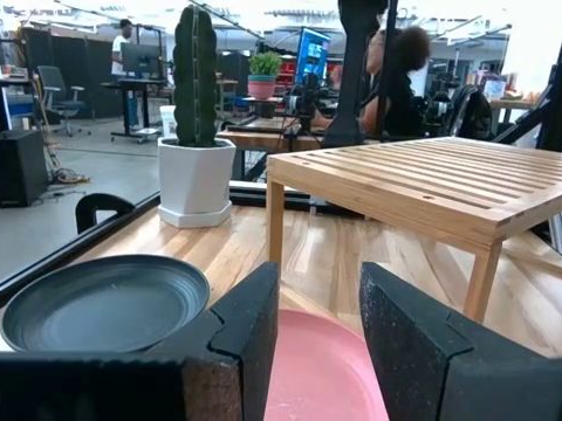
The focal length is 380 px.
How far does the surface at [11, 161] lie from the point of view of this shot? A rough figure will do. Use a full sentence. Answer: From the look of it, the surface at [11, 161] is 322 centimetres from the camera.
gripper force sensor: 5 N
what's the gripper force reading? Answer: The gripper force sensor reads 5 N.
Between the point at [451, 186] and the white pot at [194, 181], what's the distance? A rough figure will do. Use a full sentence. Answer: As the crow flies, the point at [451, 186] to the white pot at [194, 181] is 43 centimetres.
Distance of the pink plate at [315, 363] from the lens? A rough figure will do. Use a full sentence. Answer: Relative to the camera, the pink plate at [315, 363] sits at a depth of 35 centimetres.
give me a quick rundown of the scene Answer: A black gripper is over a wooden tabletop holding a dark round dish, a pink plate, a cactus in a pot and a small slatted wooden rack. Behind the table is a busy workspace with desks, monitors, equipment and a couple of people.
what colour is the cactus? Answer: dark green
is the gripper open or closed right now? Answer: The gripper is open, with a gap between its two fingers.
